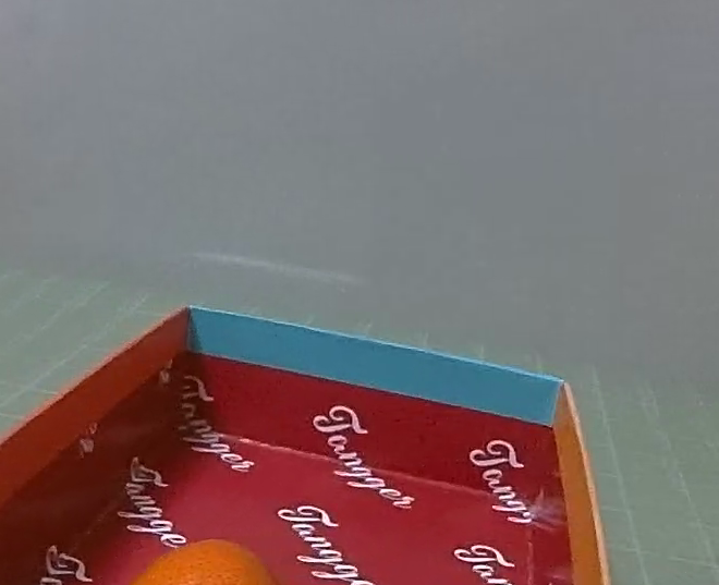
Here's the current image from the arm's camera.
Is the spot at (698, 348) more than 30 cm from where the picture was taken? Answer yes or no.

yes

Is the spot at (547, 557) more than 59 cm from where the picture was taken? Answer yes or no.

no

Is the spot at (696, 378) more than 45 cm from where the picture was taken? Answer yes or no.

yes

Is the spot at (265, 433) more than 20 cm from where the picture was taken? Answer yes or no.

yes

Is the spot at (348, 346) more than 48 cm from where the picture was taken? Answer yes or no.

no

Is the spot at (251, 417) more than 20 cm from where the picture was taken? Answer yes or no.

yes

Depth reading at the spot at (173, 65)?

59.2 cm

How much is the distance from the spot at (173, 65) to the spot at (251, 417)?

34.2 cm

